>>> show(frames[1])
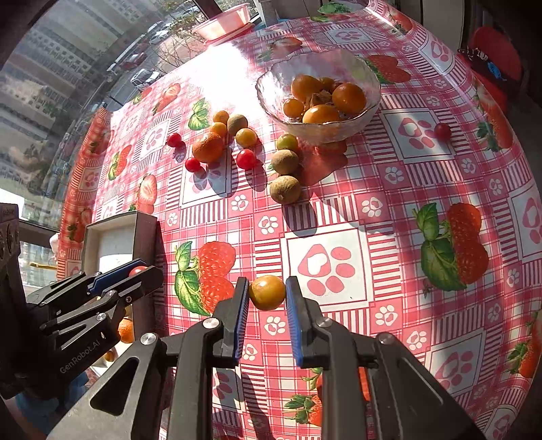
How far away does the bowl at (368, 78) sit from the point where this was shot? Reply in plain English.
14.7 centimetres from the camera.

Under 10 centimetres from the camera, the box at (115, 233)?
no

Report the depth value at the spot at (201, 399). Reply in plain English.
Approximately 4.1 centimetres.

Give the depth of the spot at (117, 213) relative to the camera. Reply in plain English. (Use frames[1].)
Looks like 30.4 centimetres.

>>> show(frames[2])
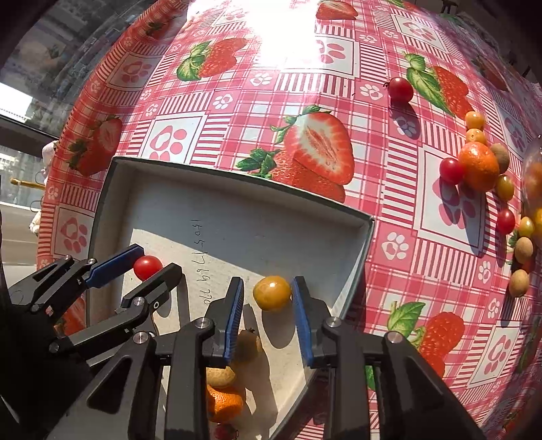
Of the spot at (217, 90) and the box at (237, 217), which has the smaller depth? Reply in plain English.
The box at (237, 217), it seems.

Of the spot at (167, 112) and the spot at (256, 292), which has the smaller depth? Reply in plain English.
Going with the spot at (256, 292).

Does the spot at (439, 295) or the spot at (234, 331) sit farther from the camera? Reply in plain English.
The more distant is the spot at (439, 295).

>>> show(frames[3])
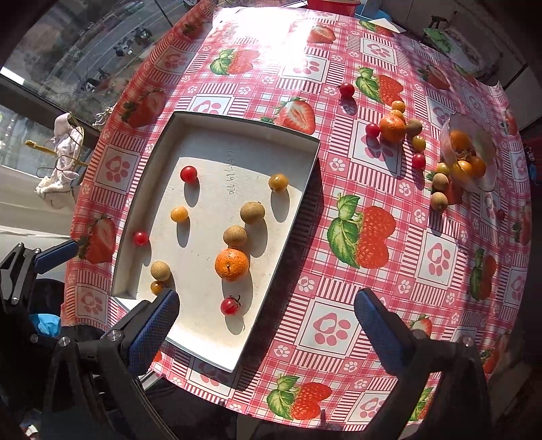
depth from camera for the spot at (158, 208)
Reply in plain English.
Close to 26.3 centimetres.

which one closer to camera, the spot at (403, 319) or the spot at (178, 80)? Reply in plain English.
It's the spot at (403, 319).

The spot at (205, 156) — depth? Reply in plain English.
Approximately 25.7 centimetres.

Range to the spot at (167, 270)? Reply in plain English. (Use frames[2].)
Roughly 12.9 centimetres.

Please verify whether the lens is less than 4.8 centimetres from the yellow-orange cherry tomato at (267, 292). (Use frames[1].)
no

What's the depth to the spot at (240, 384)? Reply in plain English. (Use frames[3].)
That's 23.3 centimetres.

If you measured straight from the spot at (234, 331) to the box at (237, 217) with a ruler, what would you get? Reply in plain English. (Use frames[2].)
My estimate is 7.7 centimetres.

